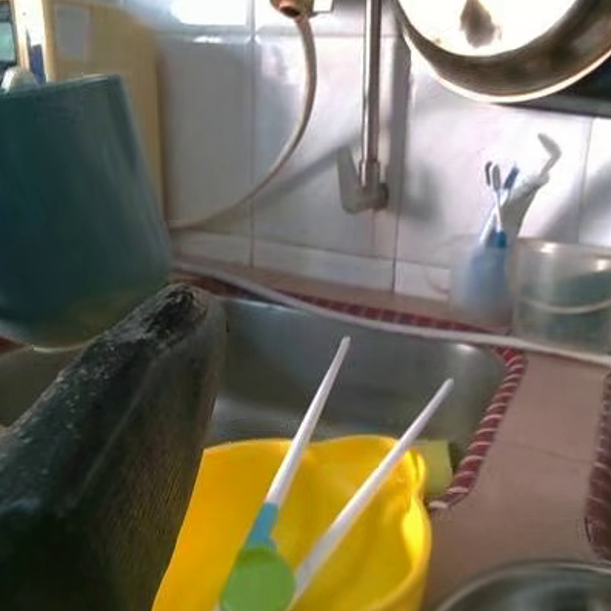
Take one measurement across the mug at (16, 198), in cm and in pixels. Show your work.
Physical size: about 8.9 cm
Opposite edges: (1, 89), (37, 345)
Size in pixels = sqrt((37 - 1)^2 + (345 - 89)^2) = 259 px
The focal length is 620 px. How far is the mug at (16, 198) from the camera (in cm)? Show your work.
Distance = focal length * physical size / size in pixels = 620 * 8.9 / 259 = 21.3 cm
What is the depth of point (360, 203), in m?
0.62
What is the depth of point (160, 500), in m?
0.07
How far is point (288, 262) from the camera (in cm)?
74.6
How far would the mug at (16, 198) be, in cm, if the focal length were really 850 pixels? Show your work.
Distance = focal length * physical size / size in pixels = 850 * 8.9 / 259 = 29.2 cm
